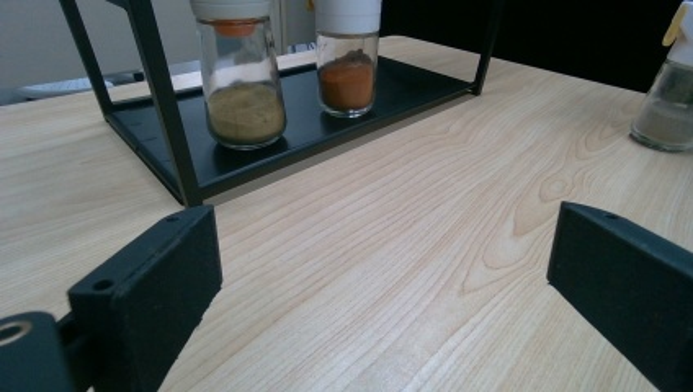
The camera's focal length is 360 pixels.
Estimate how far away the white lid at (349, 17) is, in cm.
34.9
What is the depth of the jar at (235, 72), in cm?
29.2
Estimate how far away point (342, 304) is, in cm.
20.2
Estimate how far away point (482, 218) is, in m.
0.274
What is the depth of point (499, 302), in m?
0.208
